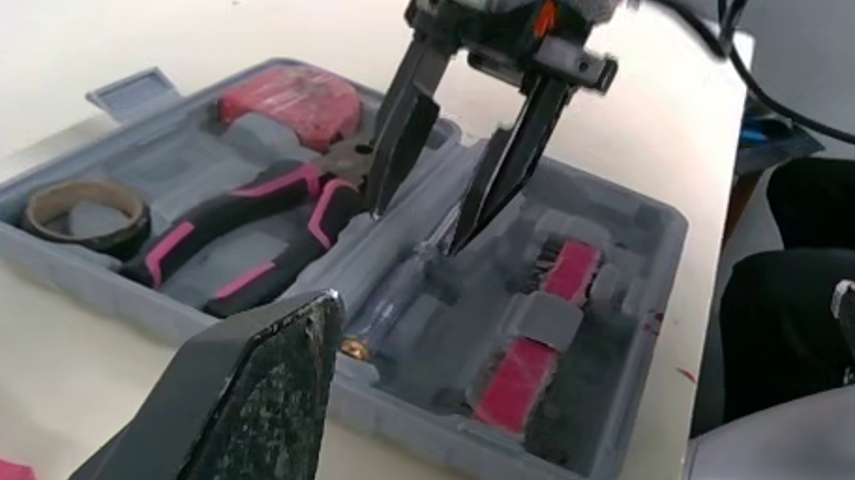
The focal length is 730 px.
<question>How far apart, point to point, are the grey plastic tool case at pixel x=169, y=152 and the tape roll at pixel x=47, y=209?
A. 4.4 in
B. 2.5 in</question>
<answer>B. 2.5 in</answer>
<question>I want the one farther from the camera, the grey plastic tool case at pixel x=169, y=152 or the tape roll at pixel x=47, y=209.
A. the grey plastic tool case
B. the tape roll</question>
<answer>A. the grey plastic tool case</answer>
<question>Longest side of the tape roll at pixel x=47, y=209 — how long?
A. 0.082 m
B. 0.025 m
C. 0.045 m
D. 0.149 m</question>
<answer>C. 0.045 m</answer>
